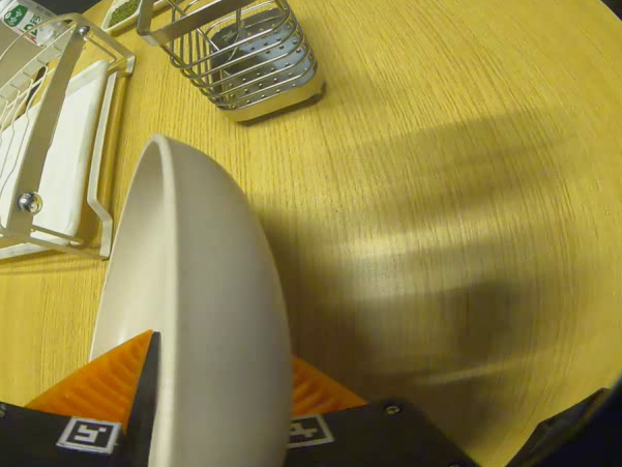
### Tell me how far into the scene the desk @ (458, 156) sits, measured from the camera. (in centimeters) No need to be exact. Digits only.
17

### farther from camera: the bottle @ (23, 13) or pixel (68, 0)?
pixel (68, 0)

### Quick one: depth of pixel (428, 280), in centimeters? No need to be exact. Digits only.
16

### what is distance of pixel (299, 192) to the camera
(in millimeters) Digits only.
190

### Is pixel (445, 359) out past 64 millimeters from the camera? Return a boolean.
true

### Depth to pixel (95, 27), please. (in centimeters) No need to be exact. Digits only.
22

